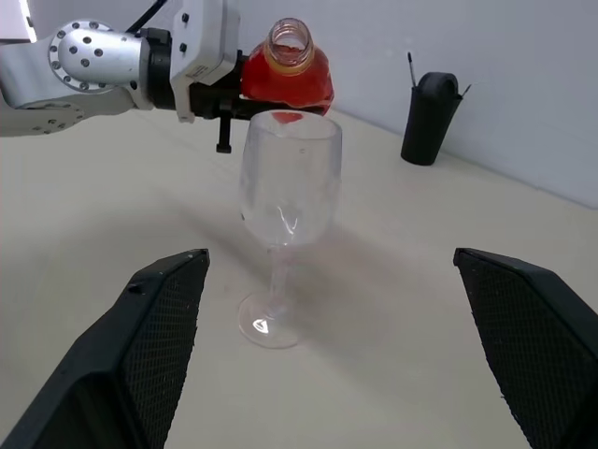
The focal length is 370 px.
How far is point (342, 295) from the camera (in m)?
0.36
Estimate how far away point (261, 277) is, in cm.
37.2
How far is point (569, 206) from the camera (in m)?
0.56
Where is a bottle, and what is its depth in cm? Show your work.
Location: (285, 70)
Edge pixels: (284, 102), (301, 22)
Apparent size = √((301 - 284)² + (102 - 22)²) = 82 px
Real size ≈ 5.4 cm
Distance from the camera = focal length × real size / apparent size = 370 × 5.4 / 82 = 24.4 cm
